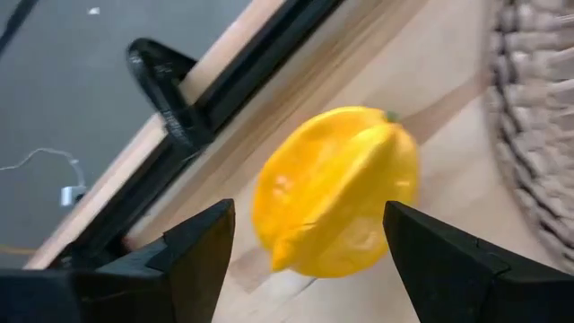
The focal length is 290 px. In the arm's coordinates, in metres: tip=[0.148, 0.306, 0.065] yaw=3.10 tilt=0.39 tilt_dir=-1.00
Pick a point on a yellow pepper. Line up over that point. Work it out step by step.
Yellow pepper: pixel (342, 169)
Where the gripper would land: (324, 201)
Offset right in the picture ≈ 0.008 m
Offset up in the picture ≈ 0.016 m
Picture right, in the arm's axes = (cos(yaw), sin(yaw)) = (cos(3.10), sin(3.10)) = (-0.999, 0.042)
Picture up, in the arm's axes = (-sin(yaw), cos(yaw)) = (-0.042, -0.999)
Move = offset right * picture right + offset up * picture up = 0.008 * (-0.999, 0.042) + 0.016 * (-0.042, -0.999) = (-0.009, -0.016) m
New position = tip + move = (0.148, 0.306) + (-0.009, -0.016) = (0.139, 0.290) m
Distance to move = sqrt((-0.009)^2 + (-0.016)^2) = 0.018 m
Already lined up (within 0.02 m)? 0.018 < 0.02, so yes
